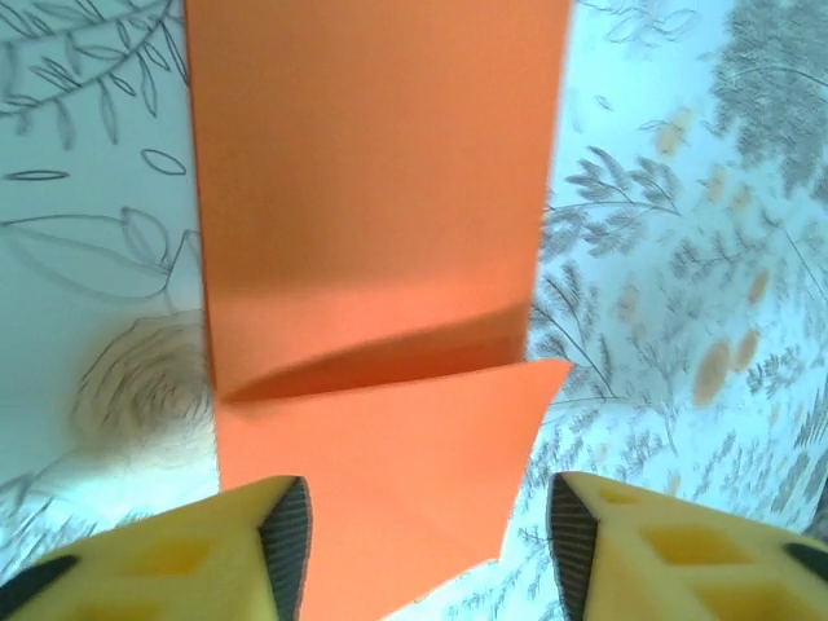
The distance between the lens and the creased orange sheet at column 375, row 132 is 11.3 cm.
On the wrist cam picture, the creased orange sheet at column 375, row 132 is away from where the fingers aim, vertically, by 5.9 cm up.
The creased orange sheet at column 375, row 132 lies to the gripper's left.
